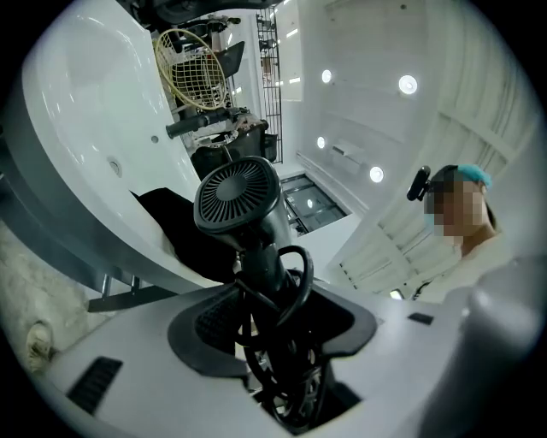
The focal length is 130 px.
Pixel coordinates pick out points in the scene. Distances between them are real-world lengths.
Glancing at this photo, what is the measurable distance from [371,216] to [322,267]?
7.440ft

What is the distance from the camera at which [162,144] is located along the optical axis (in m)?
0.26

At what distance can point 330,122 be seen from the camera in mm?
4218

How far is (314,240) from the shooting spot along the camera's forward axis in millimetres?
4022

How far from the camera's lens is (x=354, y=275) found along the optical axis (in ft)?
9.50

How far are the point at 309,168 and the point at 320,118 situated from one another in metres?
2.32

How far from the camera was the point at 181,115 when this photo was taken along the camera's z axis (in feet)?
2.10

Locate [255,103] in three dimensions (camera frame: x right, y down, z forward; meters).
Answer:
(-0.699, -4.622, 4.116)

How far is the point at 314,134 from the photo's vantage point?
519.4 cm

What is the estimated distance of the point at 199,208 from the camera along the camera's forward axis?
0.09 m

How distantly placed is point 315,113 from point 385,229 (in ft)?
17.97

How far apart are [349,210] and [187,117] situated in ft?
17.55

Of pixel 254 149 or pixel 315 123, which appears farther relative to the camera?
pixel 315 123

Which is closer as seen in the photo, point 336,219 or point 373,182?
point 373,182

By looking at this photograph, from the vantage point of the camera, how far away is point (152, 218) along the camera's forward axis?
163 millimetres

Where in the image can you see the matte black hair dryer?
[238, 198]

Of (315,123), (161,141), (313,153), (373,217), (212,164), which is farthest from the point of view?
(313,153)

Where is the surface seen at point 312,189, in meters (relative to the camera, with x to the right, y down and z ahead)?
(1.841, -1.363, 5.772)
